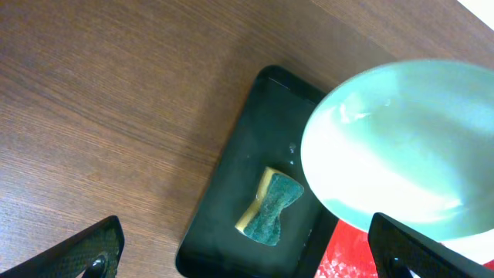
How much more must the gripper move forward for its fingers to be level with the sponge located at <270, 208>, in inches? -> 7.1 inches
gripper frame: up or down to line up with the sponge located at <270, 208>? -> Down
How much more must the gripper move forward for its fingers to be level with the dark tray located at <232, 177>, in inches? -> 8.0 inches
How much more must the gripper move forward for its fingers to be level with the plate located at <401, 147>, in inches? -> 5.3 inches
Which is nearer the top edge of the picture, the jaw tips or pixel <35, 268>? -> The jaw tips
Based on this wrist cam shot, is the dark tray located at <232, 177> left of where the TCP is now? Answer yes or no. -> Yes
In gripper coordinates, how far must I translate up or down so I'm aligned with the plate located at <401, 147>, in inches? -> Down by 1.4 inches
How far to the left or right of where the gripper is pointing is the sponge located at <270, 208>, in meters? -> Right by 0.029 meters
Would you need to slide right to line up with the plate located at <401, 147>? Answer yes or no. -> Yes
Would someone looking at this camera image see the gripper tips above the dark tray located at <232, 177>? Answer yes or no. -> No
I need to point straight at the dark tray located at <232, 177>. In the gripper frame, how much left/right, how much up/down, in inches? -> Left by 0.8 inches, down by 4.7 inches
